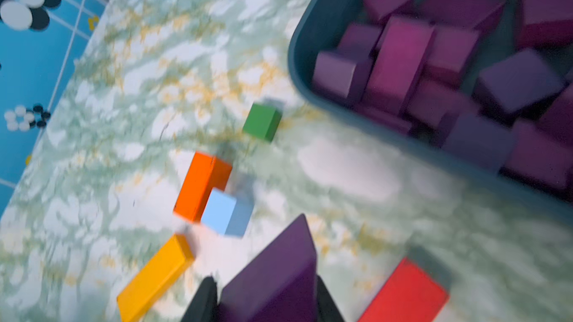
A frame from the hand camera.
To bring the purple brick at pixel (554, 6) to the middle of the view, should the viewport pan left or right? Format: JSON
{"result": "right"}
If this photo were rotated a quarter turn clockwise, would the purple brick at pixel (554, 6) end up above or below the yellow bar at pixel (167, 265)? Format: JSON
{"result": "below"}
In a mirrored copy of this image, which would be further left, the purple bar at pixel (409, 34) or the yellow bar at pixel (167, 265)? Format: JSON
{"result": "the purple bar"}
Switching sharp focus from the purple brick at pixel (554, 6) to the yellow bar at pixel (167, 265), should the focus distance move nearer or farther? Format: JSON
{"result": "farther"}
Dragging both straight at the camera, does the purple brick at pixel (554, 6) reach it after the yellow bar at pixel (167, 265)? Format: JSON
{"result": "no"}
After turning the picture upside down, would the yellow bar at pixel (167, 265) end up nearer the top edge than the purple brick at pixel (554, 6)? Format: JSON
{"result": "yes"}
